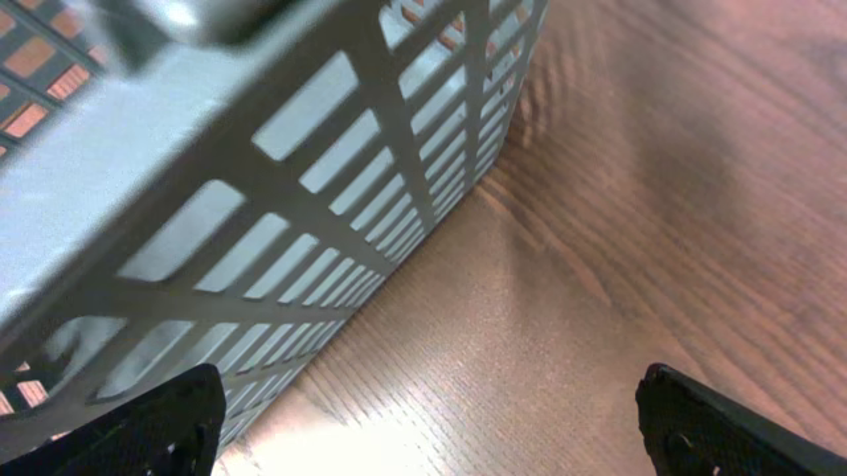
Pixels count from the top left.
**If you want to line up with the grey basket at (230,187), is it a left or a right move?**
left

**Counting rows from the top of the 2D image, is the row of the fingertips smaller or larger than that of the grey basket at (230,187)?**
larger

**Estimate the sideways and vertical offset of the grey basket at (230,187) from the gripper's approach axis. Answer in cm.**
left 3.8cm; up 4.4cm

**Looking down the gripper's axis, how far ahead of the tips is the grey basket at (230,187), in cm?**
1.1cm

